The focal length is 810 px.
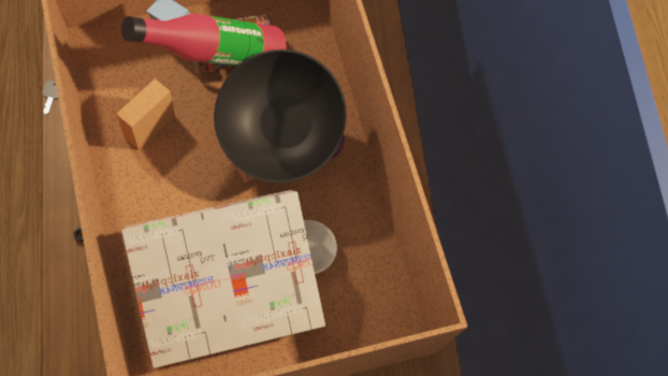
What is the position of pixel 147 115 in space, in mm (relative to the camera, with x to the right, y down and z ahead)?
(-252, -98, 1086)

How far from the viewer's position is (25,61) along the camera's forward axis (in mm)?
1931

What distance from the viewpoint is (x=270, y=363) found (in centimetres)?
104.6

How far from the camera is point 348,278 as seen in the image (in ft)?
3.60

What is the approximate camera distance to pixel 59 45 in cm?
105.4

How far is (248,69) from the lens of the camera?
1.09 m

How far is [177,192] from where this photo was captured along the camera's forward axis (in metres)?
1.12

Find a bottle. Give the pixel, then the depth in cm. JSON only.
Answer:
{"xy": [205, 37], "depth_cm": 101.3}

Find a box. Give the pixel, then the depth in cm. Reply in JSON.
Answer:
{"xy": [223, 277], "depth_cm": 99.0}

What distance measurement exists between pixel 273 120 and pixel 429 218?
0.29m

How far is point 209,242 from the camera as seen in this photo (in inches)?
38.80

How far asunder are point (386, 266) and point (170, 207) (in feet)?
1.01

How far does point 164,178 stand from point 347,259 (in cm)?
27.9

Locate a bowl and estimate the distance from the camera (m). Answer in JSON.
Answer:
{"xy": [279, 115], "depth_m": 1.122}

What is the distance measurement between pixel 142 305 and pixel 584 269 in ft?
1.82

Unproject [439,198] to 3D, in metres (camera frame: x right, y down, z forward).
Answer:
(0.222, 0.022, 1.711)

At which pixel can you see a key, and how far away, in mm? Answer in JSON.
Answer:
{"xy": [49, 94], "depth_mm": 1157}

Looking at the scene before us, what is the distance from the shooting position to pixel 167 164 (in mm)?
1134
